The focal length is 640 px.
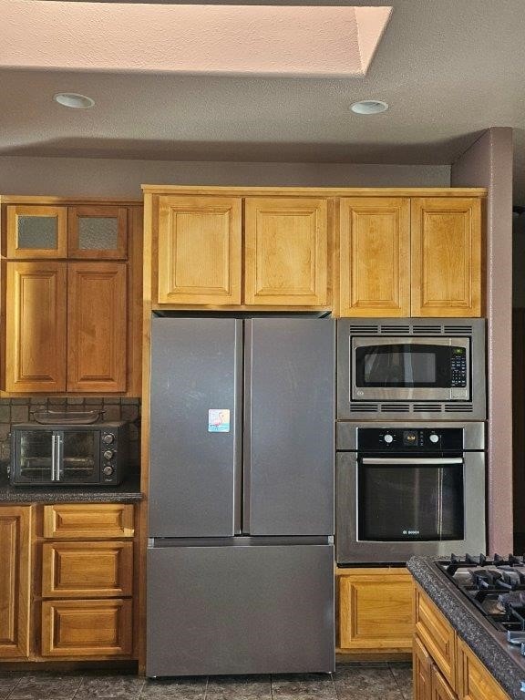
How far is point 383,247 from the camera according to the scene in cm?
317

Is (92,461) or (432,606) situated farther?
(92,461)

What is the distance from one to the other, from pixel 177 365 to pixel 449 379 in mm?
1327

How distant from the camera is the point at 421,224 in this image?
125 inches

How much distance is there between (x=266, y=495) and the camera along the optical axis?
9.90 feet

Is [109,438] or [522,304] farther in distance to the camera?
[522,304]

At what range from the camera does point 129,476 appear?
355 cm

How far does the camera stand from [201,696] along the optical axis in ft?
9.44

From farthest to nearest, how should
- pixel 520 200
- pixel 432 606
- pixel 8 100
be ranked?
1. pixel 520 200
2. pixel 8 100
3. pixel 432 606

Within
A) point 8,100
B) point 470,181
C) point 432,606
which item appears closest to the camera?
point 432,606

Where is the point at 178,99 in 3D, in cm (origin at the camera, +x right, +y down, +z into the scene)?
(-37, -110, 280)

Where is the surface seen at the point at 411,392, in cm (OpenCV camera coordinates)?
(73, 21, 312)

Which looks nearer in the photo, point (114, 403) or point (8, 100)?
point (8, 100)

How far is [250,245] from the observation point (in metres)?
3.14

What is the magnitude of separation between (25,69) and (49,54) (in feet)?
0.38

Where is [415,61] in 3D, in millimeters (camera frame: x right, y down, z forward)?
(578, -1092, 2414)

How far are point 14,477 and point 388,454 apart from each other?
6.09 feet

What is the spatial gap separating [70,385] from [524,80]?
2.57 meters

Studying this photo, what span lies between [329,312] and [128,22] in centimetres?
155

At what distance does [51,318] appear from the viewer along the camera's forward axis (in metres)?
3.39

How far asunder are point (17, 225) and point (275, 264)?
1402mm

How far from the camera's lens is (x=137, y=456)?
370 cm

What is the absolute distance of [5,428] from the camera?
3.68 metres
